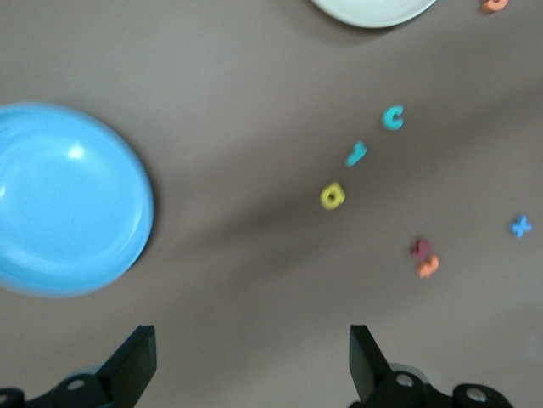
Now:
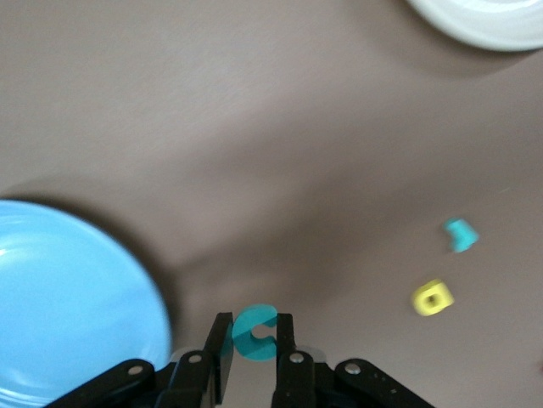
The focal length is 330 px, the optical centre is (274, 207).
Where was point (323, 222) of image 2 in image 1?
[258, 139]
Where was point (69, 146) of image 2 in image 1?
[82, 77]
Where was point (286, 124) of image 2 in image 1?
[232, 70]
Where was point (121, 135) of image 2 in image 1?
[120, 71]
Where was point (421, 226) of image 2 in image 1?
[323, 144]
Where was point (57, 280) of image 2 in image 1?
[70, 174]
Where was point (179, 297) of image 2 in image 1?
[158, 191]
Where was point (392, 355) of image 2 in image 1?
[308, 239]
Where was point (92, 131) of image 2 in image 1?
[100, 67]
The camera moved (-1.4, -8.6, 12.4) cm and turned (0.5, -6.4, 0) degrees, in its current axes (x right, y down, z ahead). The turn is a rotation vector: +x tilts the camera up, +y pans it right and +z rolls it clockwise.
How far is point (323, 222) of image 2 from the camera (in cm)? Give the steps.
Same point in image 1: (258, 139)
Lens distortion: small
Without the rotation = (258, 139) rotated by (-0.5, 6.4, 0) degrees = (295, 142)
Disparity in y = 142 - 222 = -80 px
Pixels from centre = 142 - 207 = -65 px
Depth = (focal length × move down - pixels from centre × move ahead) / disparity = (330 × (-8.6) - (-65) × 12.4) / (-80) = (-2838 - (-806)) / (-80) = -2032 / (-80) = 25.4 cm
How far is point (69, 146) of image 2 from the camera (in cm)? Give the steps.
Same point in image 1: (82, 77)
Lens distortion: small
Without the rotation = (82, 77) rotated by (-0.5, 6.4, 0) degrees = (129, 87)
Disparity in x = 129 - 69 = 60 px
Pixels from centre = 129 - 274 = -145 px
Depth = (focal length × move right - pixels from centre × move ahead) / disparity = (330 × (-1.4) - (-145) × 12.4) / 60 = (-462 - (-1798)) / 60 = 1336 / 60 = 22.3 cm
